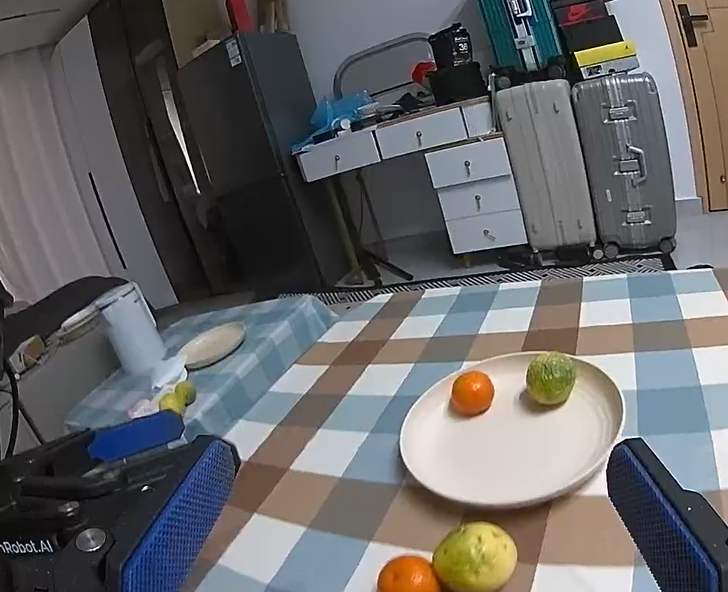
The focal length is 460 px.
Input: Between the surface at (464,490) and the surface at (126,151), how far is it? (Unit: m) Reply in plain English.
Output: The segment joining the surface at (126,151) and the surface at (464,490) has a length of 3.16 metres.
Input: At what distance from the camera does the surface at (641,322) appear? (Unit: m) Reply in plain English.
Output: Along the camera's viewing axis, the surface at (641,322) is 0.46 metres out.
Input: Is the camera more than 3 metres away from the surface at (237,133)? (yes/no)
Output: No
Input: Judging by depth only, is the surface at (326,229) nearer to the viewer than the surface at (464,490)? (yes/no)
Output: No
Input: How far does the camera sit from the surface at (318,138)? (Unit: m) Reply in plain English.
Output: The surface at (318,138) lies at roughly 2.07 metres from the camera.
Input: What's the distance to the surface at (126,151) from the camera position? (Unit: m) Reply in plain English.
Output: From the viewpoint of this photo, the surface at (126,151) is 2.71 metres away.
